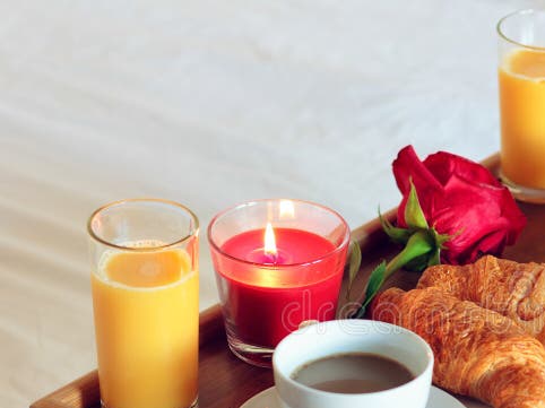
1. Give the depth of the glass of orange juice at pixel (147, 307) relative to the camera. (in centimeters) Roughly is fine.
Looks like 114 centimeters.
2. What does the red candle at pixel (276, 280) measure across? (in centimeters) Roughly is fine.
My estimate is 10 centimeters.
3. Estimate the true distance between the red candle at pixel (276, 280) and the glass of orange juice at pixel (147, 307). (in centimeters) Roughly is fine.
Looks like 10 centimeters.
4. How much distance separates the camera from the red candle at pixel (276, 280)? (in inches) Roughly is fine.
Around 48 inches.
